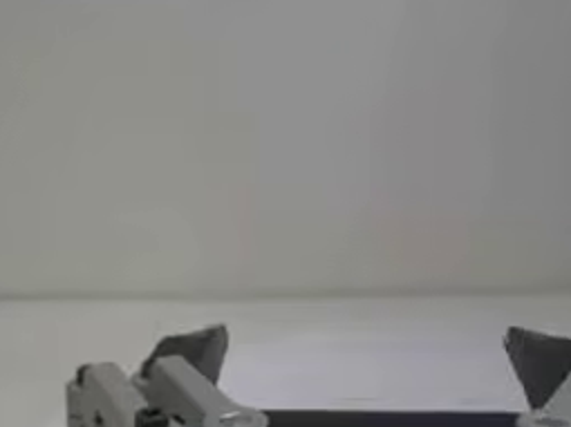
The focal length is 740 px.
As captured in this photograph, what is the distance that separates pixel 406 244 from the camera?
0.620 meters

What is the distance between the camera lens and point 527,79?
22.70 inches

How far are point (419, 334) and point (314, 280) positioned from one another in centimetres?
12.3

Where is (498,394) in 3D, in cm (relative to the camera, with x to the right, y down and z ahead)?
(11.9, 10.1, 40.8)

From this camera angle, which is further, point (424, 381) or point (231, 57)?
point (231, 57)

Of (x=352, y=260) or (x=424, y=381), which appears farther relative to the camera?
(x=352, y=260)

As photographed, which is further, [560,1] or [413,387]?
[560,1]

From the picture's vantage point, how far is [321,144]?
0.607 metres

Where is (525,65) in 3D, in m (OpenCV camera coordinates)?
(0.194, -0.119, 0.574)

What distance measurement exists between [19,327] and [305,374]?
27.8cm

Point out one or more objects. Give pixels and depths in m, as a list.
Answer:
- white plate (352, 369): 0.429 m

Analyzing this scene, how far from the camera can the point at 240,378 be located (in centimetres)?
41.7

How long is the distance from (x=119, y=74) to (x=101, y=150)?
0.067 metres

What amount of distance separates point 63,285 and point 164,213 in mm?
114

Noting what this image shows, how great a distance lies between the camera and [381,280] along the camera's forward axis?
0.630 meters

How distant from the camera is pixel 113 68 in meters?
0.611

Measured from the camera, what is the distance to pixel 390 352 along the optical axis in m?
0.440

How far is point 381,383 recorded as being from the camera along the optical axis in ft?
1.386
